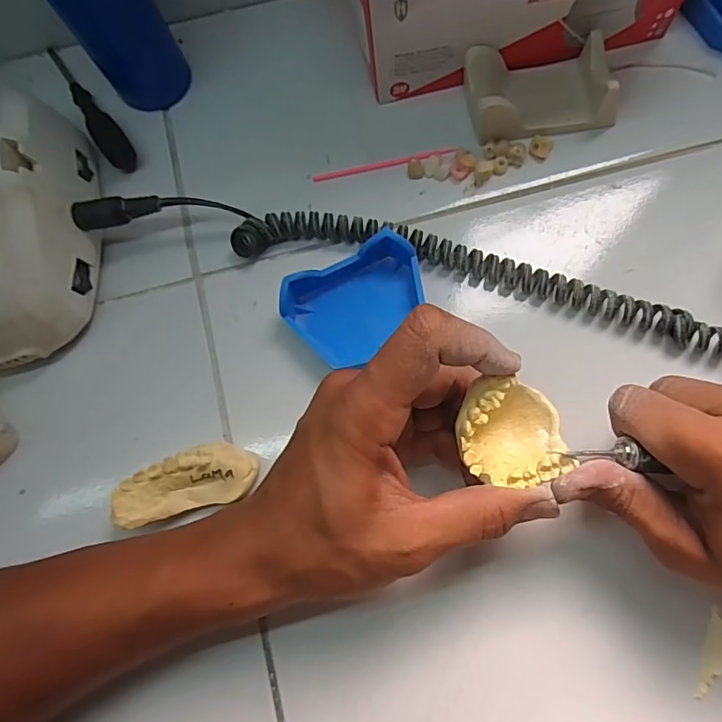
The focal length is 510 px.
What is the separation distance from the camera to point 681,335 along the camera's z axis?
10.43 inches

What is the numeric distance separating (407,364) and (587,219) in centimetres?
18.5

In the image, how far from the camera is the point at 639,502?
8.31 inches

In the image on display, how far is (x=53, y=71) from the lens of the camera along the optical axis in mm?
357

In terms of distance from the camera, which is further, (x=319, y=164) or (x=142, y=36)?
(x=319, y=164)

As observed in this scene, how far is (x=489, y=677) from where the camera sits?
0.818 feet

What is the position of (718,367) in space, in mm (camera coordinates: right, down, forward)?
(204, 4, 270)

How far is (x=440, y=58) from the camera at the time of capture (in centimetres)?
30.3

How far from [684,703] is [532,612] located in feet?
0.271

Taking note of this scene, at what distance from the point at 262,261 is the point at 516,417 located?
0.182 m

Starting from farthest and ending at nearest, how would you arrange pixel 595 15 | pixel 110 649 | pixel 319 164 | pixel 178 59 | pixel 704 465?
pixel 319 164 > pixel 178 59 > pixel 595 15 > pixel 110 649 > pixel 704 465

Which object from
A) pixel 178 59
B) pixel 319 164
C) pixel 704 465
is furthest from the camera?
pixel 319 164

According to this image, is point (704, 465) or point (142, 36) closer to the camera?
point (704, 465)

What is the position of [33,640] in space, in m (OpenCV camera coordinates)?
(-0.132, 0.114, 0.222)

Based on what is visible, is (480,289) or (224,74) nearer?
(480,289)

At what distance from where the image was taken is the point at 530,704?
24.4 cm

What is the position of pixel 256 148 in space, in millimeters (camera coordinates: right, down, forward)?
(-74, -155, 377)

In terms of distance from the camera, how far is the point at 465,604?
259 millimetres

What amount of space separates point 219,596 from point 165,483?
0.079 m

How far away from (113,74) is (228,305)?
160 mm

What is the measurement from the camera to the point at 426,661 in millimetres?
256

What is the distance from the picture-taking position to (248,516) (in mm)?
224

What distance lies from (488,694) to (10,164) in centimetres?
35.5
